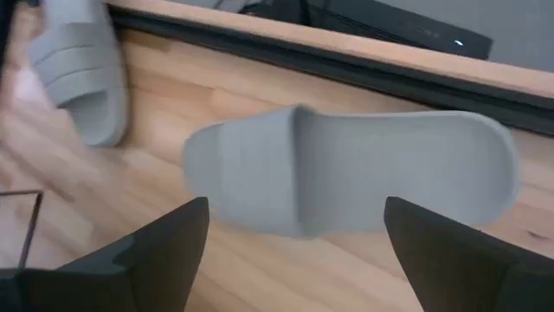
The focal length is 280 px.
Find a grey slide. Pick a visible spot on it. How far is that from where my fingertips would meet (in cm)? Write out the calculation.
Where the fingertips would meet: pixel (301, 206), depth ~ 10.9 cm
Grey slide: pixel (297, 170), depth ~ 20.2 cm
Forward = object depth - fingertip depth = 20.2 - 10.9 = 9.3 cm
Right of the fingertips ~ 0.6 cm
Down from the fingertips ~ -1.0 cm
Straight-line distance = sqrt(forward**2 + right**2 + down**2) = sqrt(9.3**2 + 0.6**2 + (-1.0)**2) = 9.4 cm
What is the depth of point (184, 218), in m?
0.084
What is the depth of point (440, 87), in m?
0.209
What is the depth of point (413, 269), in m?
0.091
